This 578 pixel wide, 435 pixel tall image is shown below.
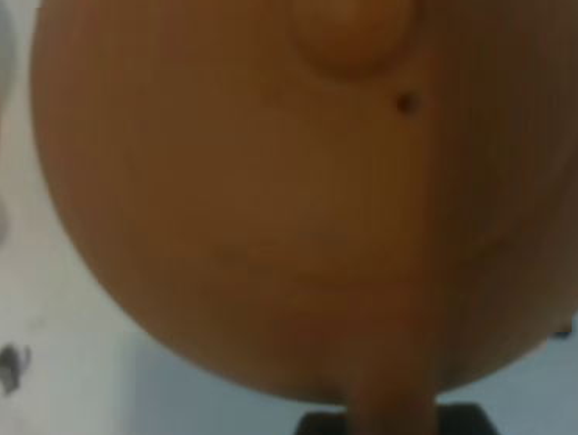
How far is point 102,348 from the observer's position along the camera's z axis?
0.204 m

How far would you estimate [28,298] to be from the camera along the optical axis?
204 mm

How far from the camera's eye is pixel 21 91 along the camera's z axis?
0.208m

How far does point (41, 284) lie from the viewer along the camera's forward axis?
20.4 centimetres

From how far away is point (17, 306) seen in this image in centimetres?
20.3

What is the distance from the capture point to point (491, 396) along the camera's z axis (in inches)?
8.23

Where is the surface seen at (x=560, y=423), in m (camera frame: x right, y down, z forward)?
(0.060, 0.046, 0.209)

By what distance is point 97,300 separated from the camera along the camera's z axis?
20.5cm

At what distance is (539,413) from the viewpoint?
20.9 cm

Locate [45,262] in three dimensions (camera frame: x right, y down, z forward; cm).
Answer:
(-5.1, 0.9, 20.5)

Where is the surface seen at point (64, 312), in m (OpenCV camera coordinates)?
(-0.047, 0.020, 0.204)

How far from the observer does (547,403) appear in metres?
0.210
